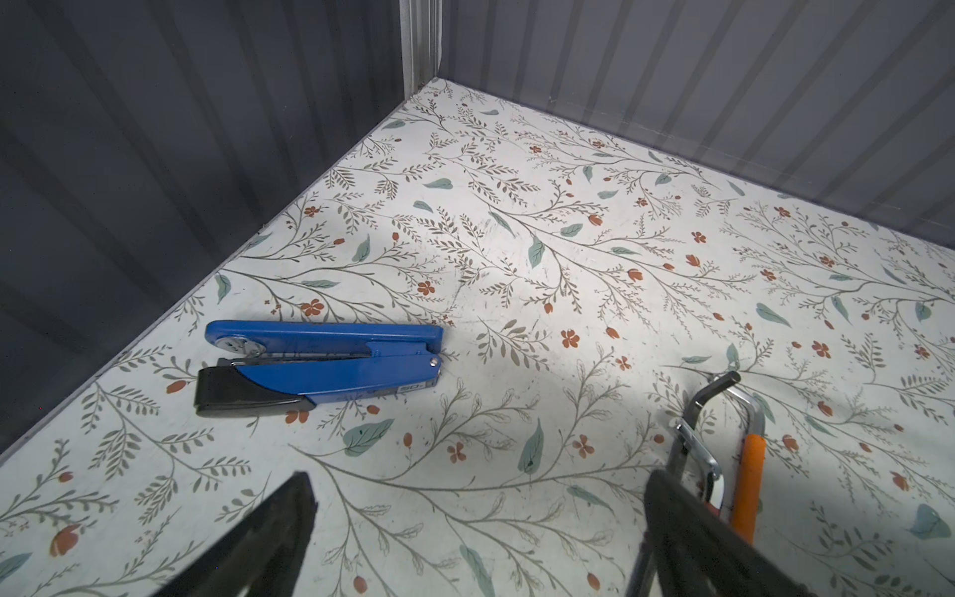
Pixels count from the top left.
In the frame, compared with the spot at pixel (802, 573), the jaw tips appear higher.
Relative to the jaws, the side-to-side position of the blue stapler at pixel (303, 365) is 108mm left.
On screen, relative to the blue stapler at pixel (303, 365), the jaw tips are lower.
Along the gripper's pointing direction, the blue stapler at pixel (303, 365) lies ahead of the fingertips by 112mm.
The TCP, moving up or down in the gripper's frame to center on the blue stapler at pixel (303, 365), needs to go 43mm down.
